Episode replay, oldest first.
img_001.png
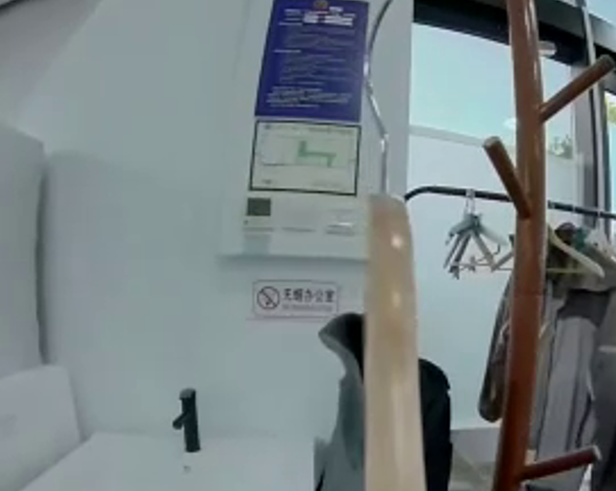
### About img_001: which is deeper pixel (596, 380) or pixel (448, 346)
Pixel (448, 346) is farther.

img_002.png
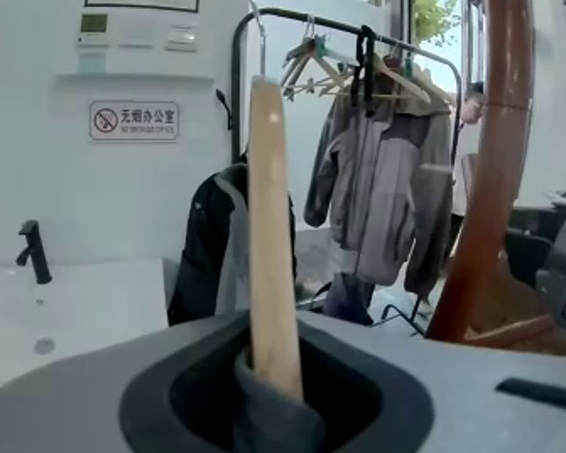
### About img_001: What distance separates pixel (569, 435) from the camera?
I'd say 75.9 centimetres.

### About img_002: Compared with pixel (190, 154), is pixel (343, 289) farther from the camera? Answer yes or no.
yes

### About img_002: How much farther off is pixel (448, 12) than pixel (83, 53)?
Estimated 90.4 centimetres.

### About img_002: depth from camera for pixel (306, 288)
171.0 centimetres.

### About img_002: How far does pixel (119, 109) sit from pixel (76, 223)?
That's roughly 36.0 centimetres.

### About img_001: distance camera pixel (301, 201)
It's about 100.7 centimetres away.

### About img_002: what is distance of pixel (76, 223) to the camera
I'd say 62.7 centimetres.

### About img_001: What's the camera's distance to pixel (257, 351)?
Somewhere near 99.5 centimetres.

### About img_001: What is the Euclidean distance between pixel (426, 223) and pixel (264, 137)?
I'd say 68.7 centimetres.

